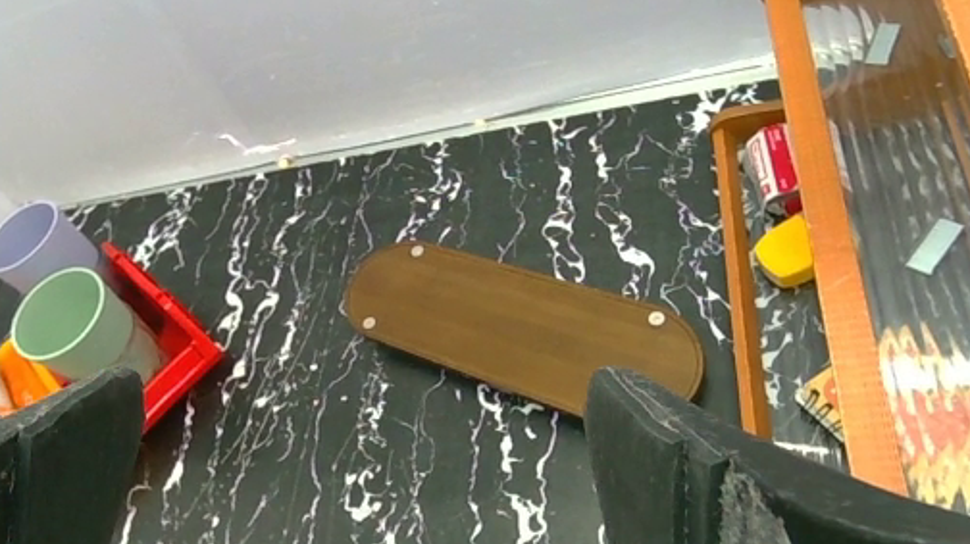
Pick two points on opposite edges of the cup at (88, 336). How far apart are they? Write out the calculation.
True span: about 7.7 cm
Edge pixels: (52, 370), (124, 303)
Apparent span = sqrt((124 - 52)^2 + (370 - 303)^2) = 98 px
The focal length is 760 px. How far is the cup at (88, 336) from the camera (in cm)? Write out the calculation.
Distance = focal length * true span / apparent span = 760 * 7.7 / 98 = 59.7 cm
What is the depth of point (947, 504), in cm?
30.7
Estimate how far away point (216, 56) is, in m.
0.774
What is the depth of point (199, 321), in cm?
76.0
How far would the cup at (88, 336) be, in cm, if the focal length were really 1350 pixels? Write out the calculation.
Distance = focal length * true span / apparent span = 1350 * 7.7 / 98 = 106.1 cm
